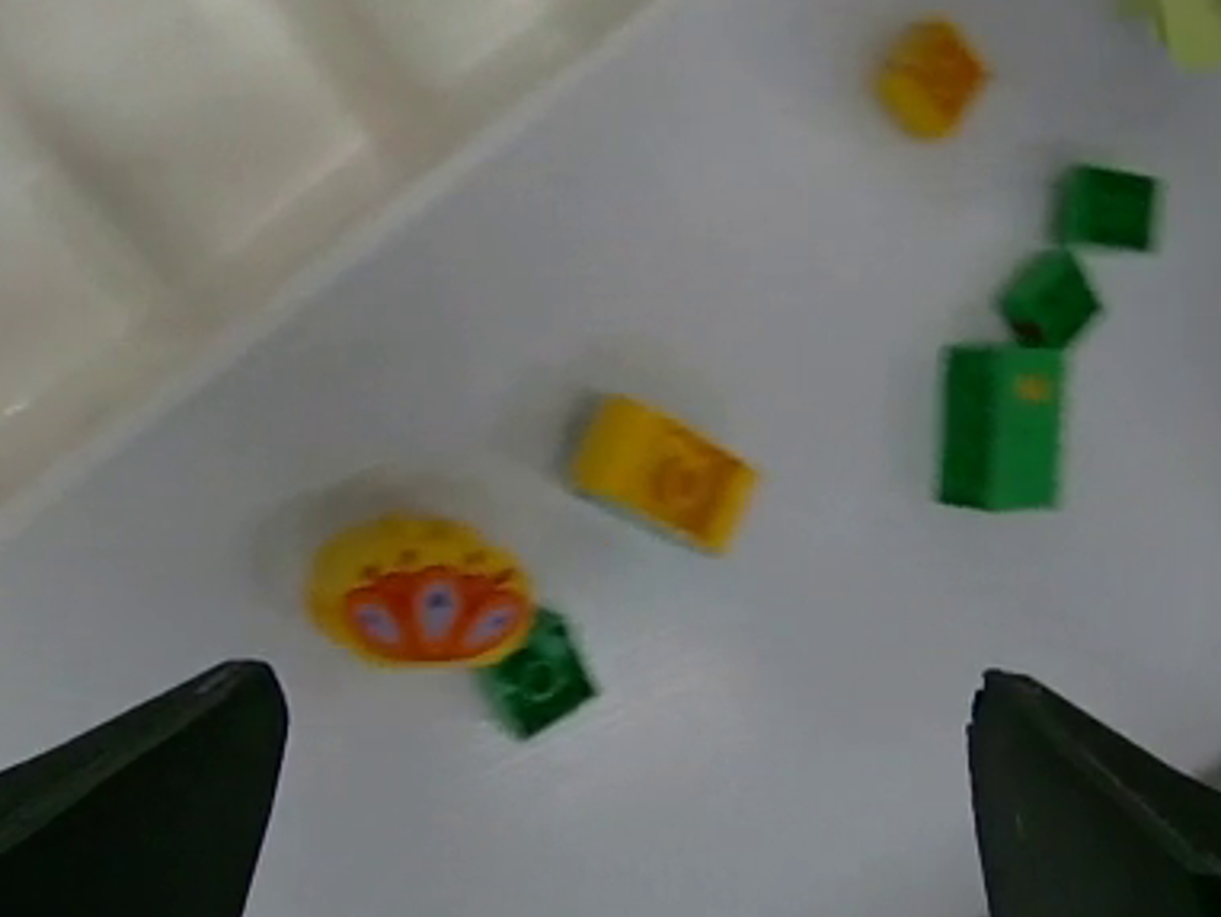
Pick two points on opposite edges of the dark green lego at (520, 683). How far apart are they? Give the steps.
Physical size ≈ 3.3 cm
Edge pixels: (490, 702), (575, 651)
Apparent size = √((575 − 490)² + (702 − 651)²) = 99 px
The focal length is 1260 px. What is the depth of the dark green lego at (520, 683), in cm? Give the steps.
Distance = focal length × physical size / apparent size = 1260 × 3.3 / 99 = 42.0 cm
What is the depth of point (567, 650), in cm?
41.5
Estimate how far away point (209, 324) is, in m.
0.29
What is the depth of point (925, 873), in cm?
54.1
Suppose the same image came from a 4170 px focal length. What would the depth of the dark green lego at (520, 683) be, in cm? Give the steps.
Distance = focal length × physical size / apparent size = 4170 × 3.3 / 99 = 139.0 cm
